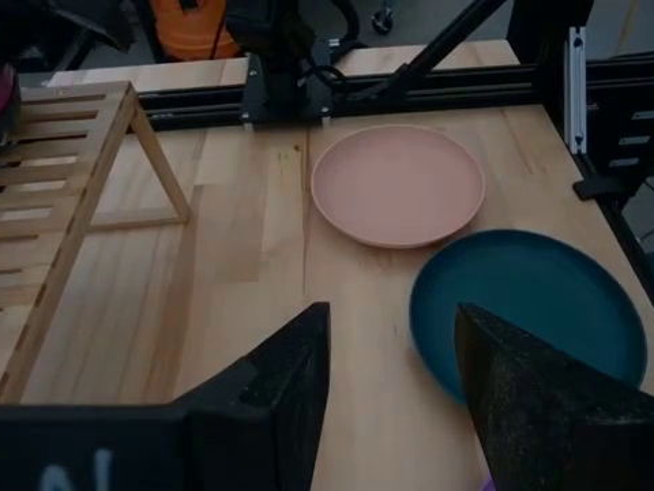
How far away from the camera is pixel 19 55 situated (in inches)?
12.87

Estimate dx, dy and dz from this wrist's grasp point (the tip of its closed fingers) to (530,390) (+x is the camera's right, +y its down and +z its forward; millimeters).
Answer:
(14, 3, -41)

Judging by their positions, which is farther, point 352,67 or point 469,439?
point 352,67

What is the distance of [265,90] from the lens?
62.3 cm

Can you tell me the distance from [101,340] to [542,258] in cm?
43.4

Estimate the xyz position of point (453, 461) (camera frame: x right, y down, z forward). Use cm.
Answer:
(9.7, 16.7, 33.1)

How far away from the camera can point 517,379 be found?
0.236ft

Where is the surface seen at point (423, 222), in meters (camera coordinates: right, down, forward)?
(0.107, -0.025, 0.483)

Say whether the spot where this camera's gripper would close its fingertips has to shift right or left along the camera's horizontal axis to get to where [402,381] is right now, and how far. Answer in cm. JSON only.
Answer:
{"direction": "right", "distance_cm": 4.7}

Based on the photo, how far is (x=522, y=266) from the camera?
1.404 ft

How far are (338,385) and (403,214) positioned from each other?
20.8 cm

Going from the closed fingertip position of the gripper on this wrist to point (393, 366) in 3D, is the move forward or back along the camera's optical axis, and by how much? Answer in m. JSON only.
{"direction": "forward", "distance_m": 0.276}

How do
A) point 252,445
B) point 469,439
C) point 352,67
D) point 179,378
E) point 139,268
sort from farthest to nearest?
point 352,67, point 139,268, point 179,378, point 469,439, point 252,445

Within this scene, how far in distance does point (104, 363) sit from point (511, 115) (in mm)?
568

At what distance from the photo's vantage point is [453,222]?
1.552 ft

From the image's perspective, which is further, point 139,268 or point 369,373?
point 139,268

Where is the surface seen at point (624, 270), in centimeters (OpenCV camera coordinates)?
(29.9, 2.5, 41.9)

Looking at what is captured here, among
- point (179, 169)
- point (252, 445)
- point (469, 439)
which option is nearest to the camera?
point (252, 445)

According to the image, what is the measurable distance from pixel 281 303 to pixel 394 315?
0.11m

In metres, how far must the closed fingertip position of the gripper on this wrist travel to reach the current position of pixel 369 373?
0.29

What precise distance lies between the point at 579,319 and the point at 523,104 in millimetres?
348

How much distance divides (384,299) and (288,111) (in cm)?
30.7

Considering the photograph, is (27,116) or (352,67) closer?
(27,116)

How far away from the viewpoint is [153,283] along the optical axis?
464 millimetres

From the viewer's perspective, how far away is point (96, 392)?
0.40 m

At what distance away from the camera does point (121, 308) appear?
17.64 inches

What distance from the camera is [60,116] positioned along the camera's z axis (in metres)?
0.37
